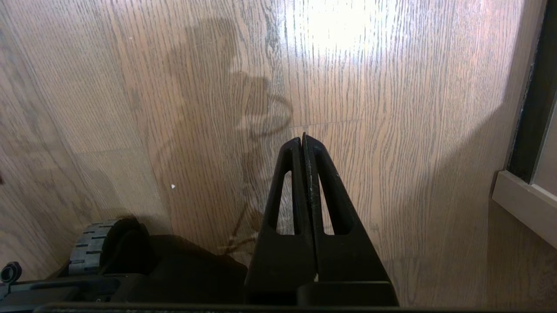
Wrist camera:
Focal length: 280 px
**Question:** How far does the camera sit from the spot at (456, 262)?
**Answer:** 0.582 m.

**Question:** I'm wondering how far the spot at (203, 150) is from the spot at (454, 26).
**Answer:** 0.435 m.

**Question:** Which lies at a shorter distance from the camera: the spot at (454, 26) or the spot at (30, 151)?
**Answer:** The spot at (454, 26).

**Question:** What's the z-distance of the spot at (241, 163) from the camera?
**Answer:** 0.492 m.

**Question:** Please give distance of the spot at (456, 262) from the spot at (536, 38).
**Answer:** 0.437 m.

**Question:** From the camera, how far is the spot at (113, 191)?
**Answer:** 0.517 m.

